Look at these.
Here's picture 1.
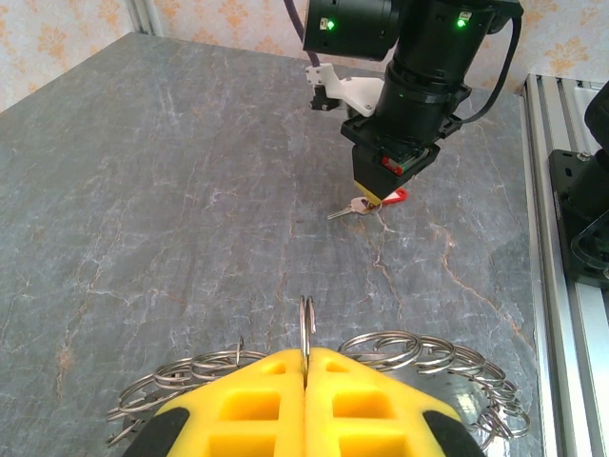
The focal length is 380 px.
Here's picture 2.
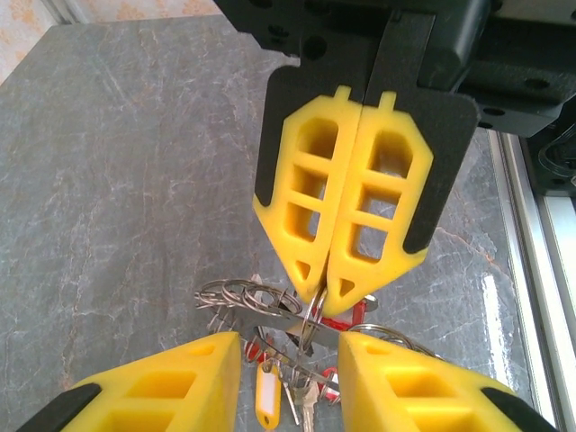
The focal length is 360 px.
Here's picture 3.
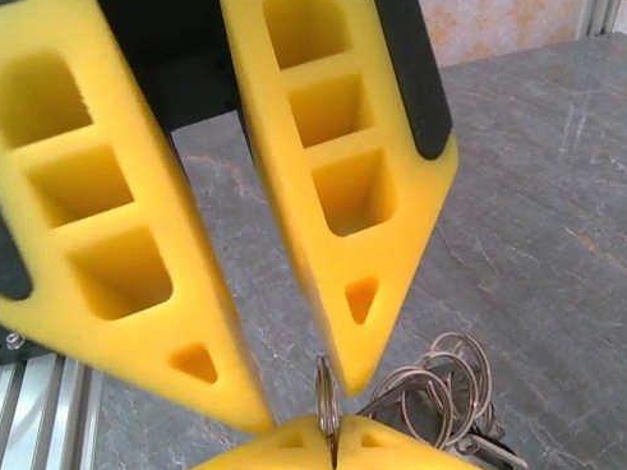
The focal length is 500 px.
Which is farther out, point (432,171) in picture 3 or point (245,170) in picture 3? Point (245,170) in picture 3.
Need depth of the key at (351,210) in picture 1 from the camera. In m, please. 0.404 m.
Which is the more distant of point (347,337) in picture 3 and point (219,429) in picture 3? Point (219,429) in picture 3.
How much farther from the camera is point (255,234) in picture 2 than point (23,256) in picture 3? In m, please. 0.282 m.
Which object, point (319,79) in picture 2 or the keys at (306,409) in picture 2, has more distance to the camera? The keys at (306,409) in picture 2.
